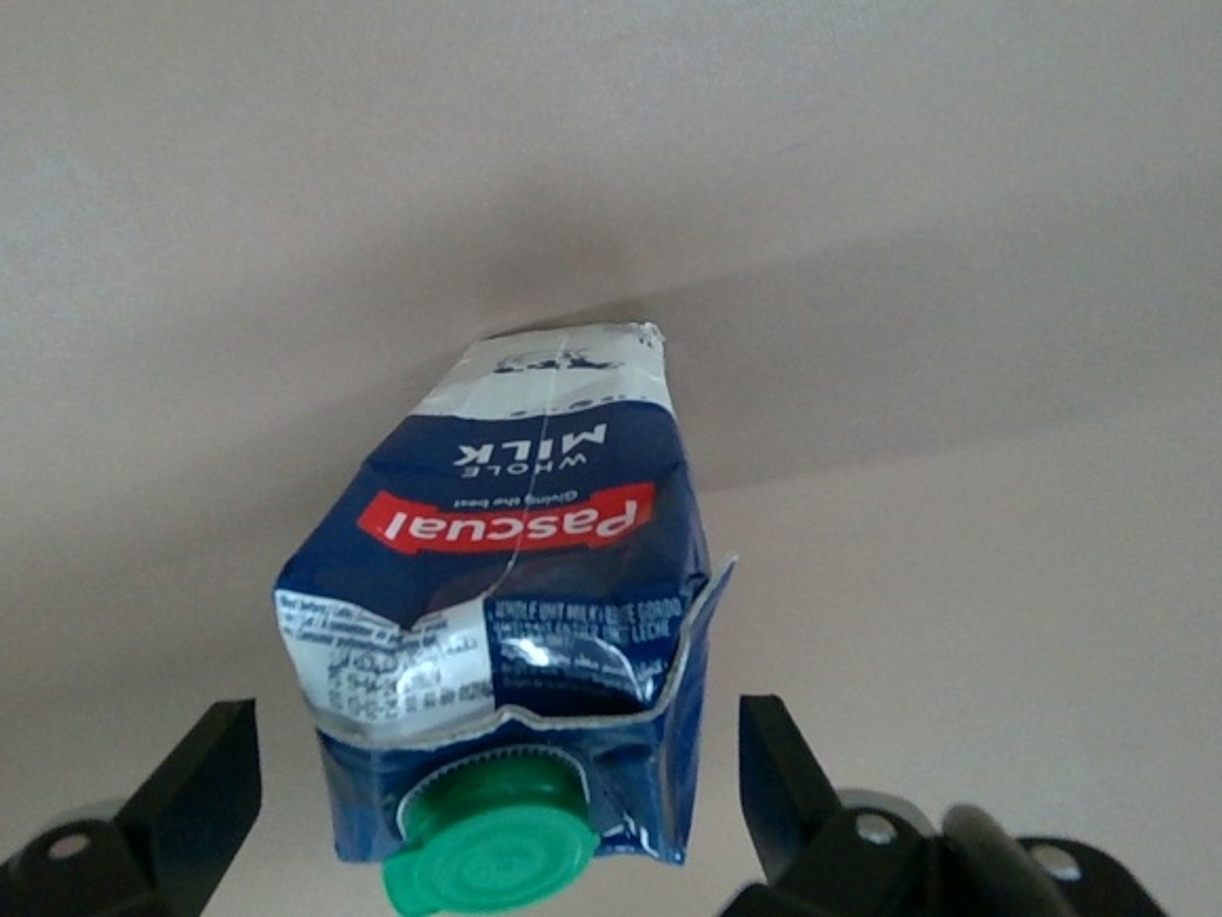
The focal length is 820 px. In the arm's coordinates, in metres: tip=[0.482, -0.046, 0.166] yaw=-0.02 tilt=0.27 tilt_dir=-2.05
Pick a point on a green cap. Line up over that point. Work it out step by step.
Green cap: pixel (498, 831)
Spot straight below the gripper: (498, 711)
Error right in the image ≈ 0.007 m
Error up in the image ≈ 0.007 m (measured in the arm's xy plane; from this camera angle, the point appears below the landing spot)
Image right, in the arm's axes = (cos(yaw), sin(yaw)) = (cos(-0.02), sin(-0.02)) = (1.000, -0.020)
Image up, in the arm's axes = (-sin(yaw), cos(yaw)) = (0.020, 1.000)
Move = error right × image right + error up × image up = 0.007 × (1.000, -0.020) + 0.007 × (0.020, 1.000) = (0.007, 0.007) m
Goal = tip + move = (0.482, -0.046) + (0.007, 0.007) = (0.489, -0.039) m
Distance to move = √(0.007² + 0.007²) = 0.010 m
Lined up before moving (within 0.02 m)? 0.010 < 0.02, so yes
